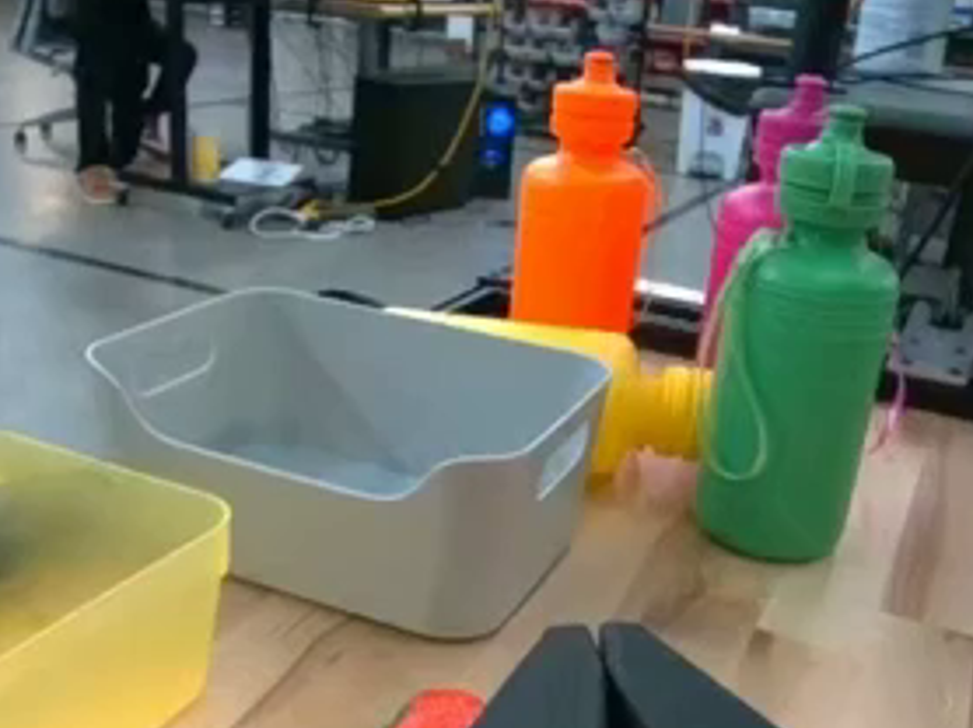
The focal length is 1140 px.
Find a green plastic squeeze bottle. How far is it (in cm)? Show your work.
Location: (810, 313)
Edge pixels: (772, 556), (840, 107)
Size in pixels = sqrt((840 - 772)^2 + (556 - 107)^2) = 454 px
Actual size: about 19.4 cm
Depth = focal length * actual size / size in pixels = 1140 * 19.4 / 454 = 48.7 cm
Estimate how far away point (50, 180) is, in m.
4.870
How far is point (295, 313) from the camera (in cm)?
55.5
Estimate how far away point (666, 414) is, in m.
0.561
